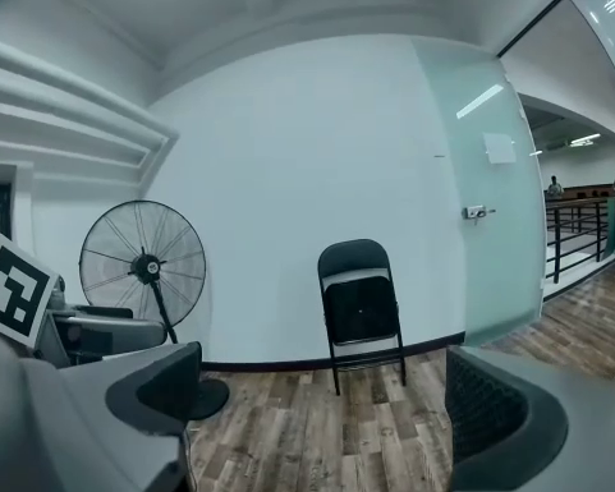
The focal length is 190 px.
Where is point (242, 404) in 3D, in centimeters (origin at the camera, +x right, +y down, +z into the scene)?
(-45.9, 106.9, 104.3)

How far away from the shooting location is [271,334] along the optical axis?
1.349m

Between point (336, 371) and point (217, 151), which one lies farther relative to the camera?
point (217, 151)

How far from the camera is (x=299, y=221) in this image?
1234 millimetres

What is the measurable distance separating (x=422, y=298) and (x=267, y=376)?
131.6 centimetres

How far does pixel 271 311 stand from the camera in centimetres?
132.7

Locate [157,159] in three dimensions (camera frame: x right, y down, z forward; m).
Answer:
(-1.247, -0.735, 1.324)

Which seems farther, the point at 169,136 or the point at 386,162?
the point at 169,136

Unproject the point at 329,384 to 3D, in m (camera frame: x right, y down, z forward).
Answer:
(0.143, 0.959, 1.147)

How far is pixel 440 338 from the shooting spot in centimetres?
118.6

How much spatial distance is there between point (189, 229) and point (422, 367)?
72.09 inches

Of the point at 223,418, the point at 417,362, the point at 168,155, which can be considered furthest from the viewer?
the point at 168,155

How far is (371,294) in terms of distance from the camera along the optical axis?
1.099 meters

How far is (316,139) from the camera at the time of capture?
1159 millimetres

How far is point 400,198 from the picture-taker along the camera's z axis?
3.717ft

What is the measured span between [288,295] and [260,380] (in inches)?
29.06

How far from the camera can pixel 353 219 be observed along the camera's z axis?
3.900 feet

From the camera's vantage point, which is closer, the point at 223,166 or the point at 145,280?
the point at 145,280

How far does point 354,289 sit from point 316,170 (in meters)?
0.779

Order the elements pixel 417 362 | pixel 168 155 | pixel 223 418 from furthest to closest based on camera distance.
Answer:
pixel 168 155, pixel 417 362, pixel 223 418

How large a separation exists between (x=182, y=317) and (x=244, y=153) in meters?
1.159

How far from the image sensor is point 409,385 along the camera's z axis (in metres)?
0.950

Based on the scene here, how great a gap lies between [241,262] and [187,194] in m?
0.671
